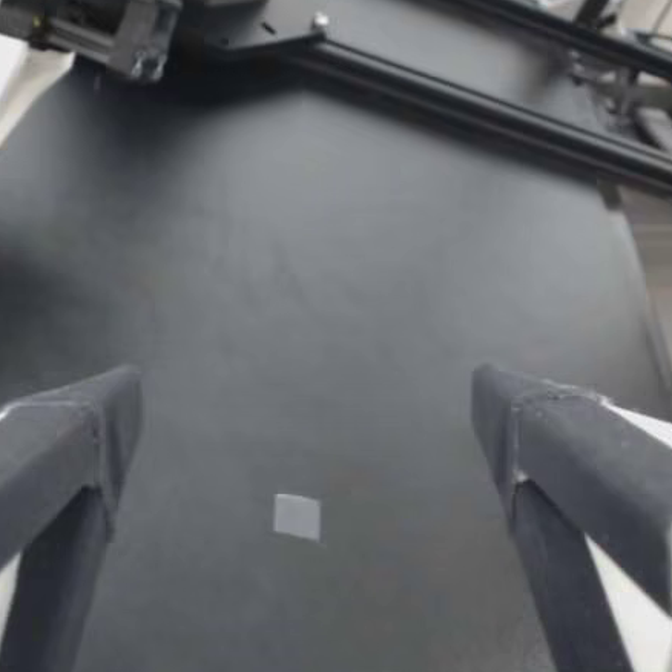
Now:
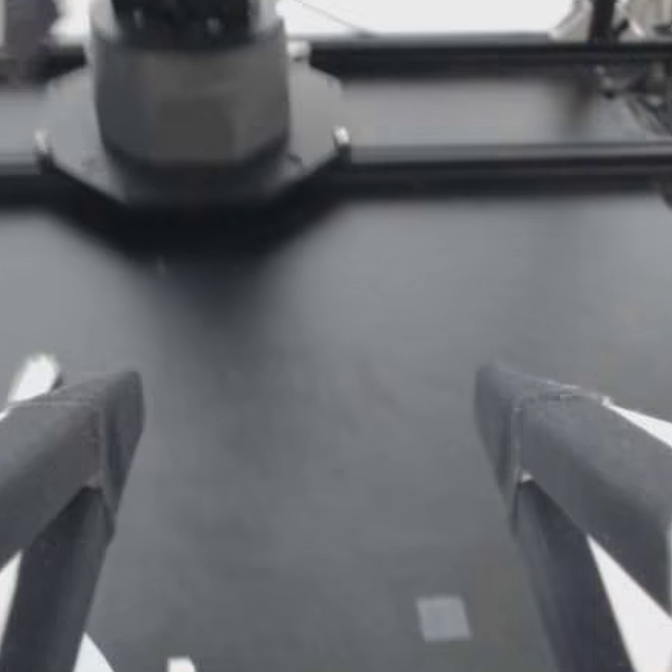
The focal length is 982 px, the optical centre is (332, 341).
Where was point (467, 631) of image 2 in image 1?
[317, 531]
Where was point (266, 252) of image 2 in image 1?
[210, 108]
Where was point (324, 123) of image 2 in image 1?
[305, 4]
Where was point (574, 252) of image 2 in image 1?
[508, 214]
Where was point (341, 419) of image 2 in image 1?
[244, 297]
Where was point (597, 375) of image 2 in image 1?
[500, 336]
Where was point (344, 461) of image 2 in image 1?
[237, 338]
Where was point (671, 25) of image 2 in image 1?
[651, 37]
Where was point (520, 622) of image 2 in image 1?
[369, 544]
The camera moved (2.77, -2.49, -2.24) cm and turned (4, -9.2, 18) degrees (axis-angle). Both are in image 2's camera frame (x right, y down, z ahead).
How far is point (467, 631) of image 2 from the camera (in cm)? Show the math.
Match in image 1: (317, 531)
Lens distortion: small
Without the rotation = (317, 531) rotated by (-4, 9.2, -18) degrees = (547, 576)
Shift in x = 547 - 467 = 80 px
Pixels from centre = 547 - 332 = 215 px
Depth = (focal length * move right - pixels from centre * move ahead) / shift = (982 * 2.77 - 215 * (-2.24)) / 80 = (2720.14 - (-481.6)) / 80 = 3201.74 / 80 = 40.0 cm
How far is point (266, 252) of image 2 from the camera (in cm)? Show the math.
Match in image 1: (210, 108)
Lens distortion: small
Without the rotation = (210, 108) rotated by (-4, 9.2, -18) degrees = (313, 204)
Shift in y = 204 - 252 = -48 px
Pixels from centre = 204 - 341 = -137 px
Depth = (focal length * move down - pixels from centre * move ahead) / shift = (982 * (-2.49) - (-137) * (-2.24)) / (-48) = (-2445.18 - 306.88) / (-48) = -2752.06 / (-48) = 57.3 cm
